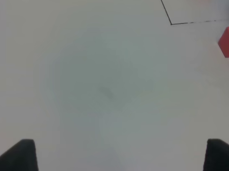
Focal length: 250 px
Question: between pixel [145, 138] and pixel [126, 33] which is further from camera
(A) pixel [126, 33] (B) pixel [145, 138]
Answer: A

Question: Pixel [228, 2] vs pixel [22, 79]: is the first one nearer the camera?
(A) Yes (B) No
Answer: B

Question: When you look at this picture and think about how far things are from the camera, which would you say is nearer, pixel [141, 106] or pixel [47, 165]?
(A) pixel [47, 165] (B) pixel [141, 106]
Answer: A

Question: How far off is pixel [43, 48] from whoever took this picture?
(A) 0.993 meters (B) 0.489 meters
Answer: B

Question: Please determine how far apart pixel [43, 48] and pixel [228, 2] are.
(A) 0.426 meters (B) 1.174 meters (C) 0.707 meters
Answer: A

